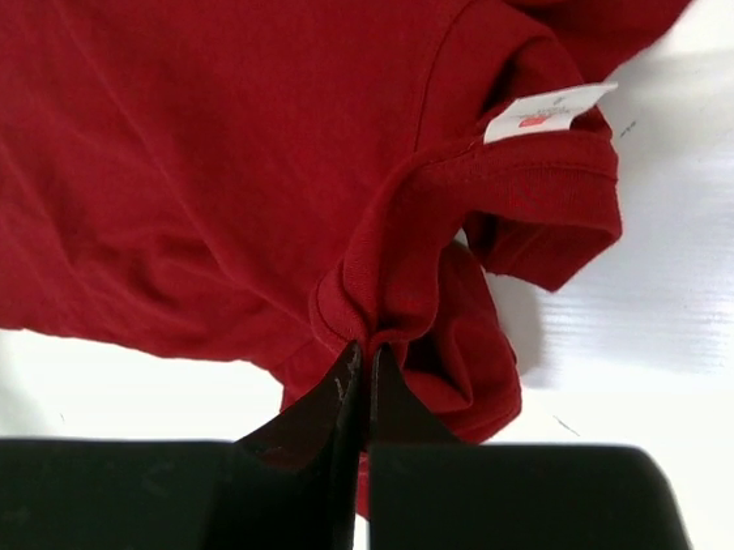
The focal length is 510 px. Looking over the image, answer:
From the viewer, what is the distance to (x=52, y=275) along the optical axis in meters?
0.338

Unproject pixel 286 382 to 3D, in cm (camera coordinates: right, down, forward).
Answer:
(-4.4, 5.9, 28.4)

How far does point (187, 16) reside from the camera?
0.219m

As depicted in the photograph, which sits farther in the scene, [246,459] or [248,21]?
[248,21]

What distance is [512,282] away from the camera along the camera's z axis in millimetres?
216

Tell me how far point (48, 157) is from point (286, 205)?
16.1 centimetres

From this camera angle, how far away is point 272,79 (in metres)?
0.212

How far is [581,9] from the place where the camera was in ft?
0.539

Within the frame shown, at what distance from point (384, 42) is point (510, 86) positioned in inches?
1.92

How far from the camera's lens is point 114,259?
29.9 centimetres

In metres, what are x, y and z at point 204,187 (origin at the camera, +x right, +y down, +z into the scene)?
(-0.075, -0.040, 0.241)

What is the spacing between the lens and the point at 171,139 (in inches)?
9.36

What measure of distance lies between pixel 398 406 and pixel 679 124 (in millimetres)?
144

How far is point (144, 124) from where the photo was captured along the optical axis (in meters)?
0.239

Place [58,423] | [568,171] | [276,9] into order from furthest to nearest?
1. [58,423]
2. [276,9]
3. [568,171]

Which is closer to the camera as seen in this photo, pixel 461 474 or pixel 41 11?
pixel 461 474

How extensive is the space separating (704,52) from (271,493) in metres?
0.184

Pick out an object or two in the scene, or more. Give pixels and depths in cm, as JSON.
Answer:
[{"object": "collar", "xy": [368, 349], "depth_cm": 13.9}, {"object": "white neck label", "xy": [542, 111], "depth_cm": 14.9}]
